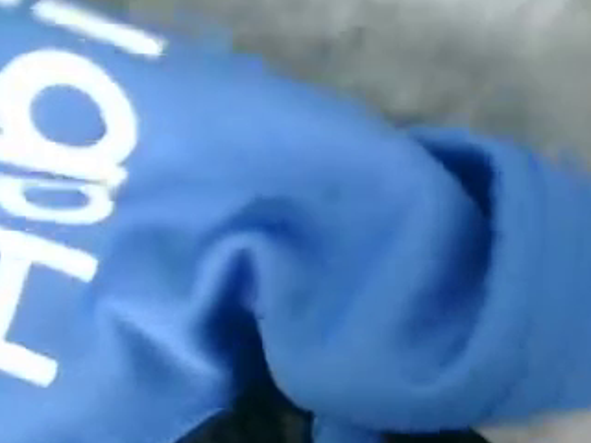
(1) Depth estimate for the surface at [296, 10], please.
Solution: Approx. 97 mm
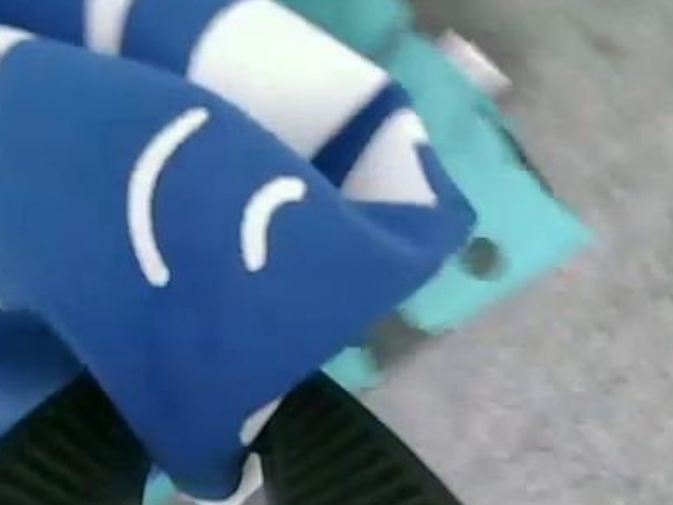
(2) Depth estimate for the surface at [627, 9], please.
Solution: Approx. 222 mm
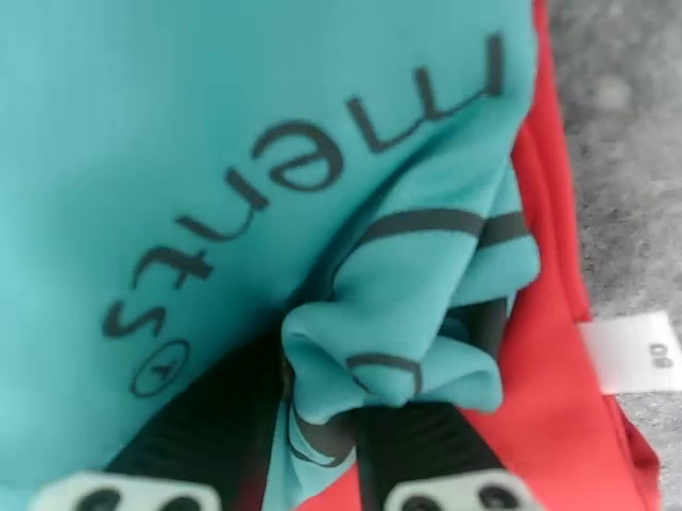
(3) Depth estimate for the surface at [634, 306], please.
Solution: Approx. 136 mm
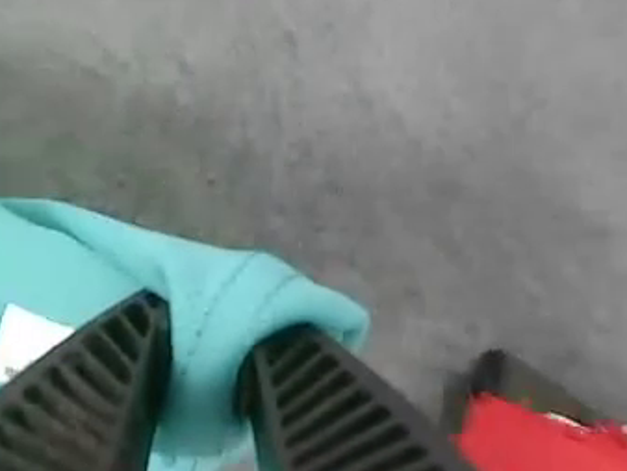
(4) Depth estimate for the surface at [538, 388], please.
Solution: Approx. 329 mm
